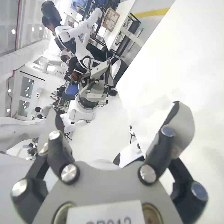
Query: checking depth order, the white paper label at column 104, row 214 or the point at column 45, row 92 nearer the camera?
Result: The white paper label at column 104, row 214.
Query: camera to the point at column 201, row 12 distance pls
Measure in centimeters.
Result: Around 24.7 cm.
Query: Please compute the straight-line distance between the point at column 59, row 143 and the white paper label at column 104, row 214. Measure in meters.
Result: Around 0.052 m.
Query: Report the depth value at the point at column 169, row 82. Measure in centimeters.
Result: Around 30.1 cm.
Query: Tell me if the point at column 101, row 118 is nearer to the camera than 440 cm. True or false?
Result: True.
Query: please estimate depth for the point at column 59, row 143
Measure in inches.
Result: Around 3.2 in.
